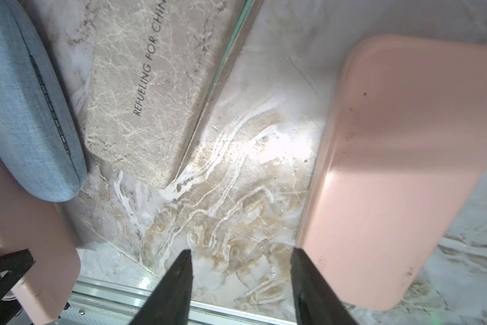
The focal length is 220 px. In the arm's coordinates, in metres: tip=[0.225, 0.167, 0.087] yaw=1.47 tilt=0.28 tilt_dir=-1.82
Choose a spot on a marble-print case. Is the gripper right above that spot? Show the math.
Marble-print case: pixel (155, 63)
Spot straight below the gripper: (272, 168)
Error right in the image ≈ -0.059 m
Error up in the image ≈ 0.071 m
Image right, in the arm's axes = (cos(yaw), sin(yaw)) = (cos(1.47), sin(1.47)) = (0.101, 0.995)
Image up, in the arm's axes = (-sin(yaw), cos(yaw)) = (-0.995, 0.101)
Move = error right × image right + error up × image up = -0.059 × (0.101, 0.995) + 0.071 × (-0.995, 0.101) = (-0.077, -0.052) m
New position = tip + move = (0.225, 0.167) + (-0.077, -0.052) = (0.148, 0.115) m
Length of the move = √((-0.077)² + (-0.052)²) = 0.093 m
Lined up (within 0.02 m)? 0.093 ≥ 0.02, so no
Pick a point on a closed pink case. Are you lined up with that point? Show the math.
Closed pink case: pixel (407, 162)
Spot straight below the gripper: (272, 168)
Error right in the image ≈ 0.069 m
Error up in the image ≈ 0.032 m
Image right, in the arm's axes = (cos(yaw), sin(yaw)) = (cos(1.47), sin(1.47)) = (0.101, 0.995)
Image up, in the arm's axes = (-sin(yaw), cos(yaw)) = (-0.995, 0.101)
Move = error right × image right + error up × image up = 0.069 × (0.101, 0.995) + 0.032 × (-0.995, 0.101) = (-0.025, 0.072) m
New position = tip + move = (0.225, 0.167) + (-0.025, 0.072) = (0.200, 0.239) m
Length of the move = √((-0.025)² + 0.072²) = 0.076 m
Lined up (within 0.02 m)? 0.076 ≥ 0.02, so no
